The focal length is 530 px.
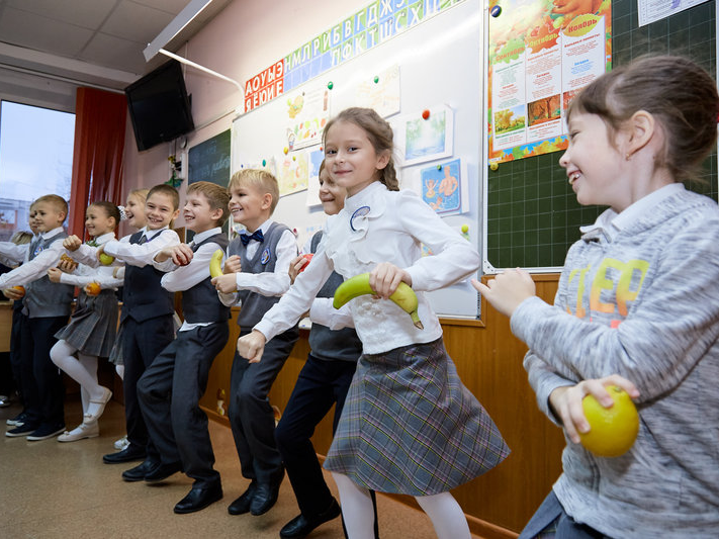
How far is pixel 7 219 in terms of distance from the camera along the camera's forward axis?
18.1 ft

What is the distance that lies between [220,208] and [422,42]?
3.97 feet

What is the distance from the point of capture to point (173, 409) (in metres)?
2.22

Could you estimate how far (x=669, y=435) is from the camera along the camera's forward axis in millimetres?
674

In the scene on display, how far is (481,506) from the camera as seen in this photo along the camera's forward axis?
201 centimetres

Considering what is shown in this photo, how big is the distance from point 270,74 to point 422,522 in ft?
9.27

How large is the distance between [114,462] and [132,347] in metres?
0.69

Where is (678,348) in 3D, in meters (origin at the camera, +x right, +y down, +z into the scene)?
(0.38, 0.09, 0.64)

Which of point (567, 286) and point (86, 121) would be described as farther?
point (86, 121)

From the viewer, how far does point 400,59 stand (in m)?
2.45

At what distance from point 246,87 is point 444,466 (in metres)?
3.28

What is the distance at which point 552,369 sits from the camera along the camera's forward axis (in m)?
0.81

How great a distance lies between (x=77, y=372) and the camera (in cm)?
330

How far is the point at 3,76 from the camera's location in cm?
542

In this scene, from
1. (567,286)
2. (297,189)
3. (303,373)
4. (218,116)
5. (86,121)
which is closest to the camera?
(567,286)

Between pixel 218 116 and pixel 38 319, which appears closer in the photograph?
pixel 38 319

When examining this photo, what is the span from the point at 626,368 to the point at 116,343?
2907 millimetres

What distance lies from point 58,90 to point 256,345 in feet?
19.0

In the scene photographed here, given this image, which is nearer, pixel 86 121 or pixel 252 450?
pixel 252 450

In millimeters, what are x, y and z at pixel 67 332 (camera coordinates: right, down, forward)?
(-1845, 395, 3311)

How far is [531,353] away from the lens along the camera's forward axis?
0.89 m

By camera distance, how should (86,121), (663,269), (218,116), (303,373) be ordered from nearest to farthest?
(663,269)
(303,373)
(218,116)
(86,121)

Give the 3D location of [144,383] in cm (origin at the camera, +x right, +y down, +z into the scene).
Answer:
(-95, 50, 231)
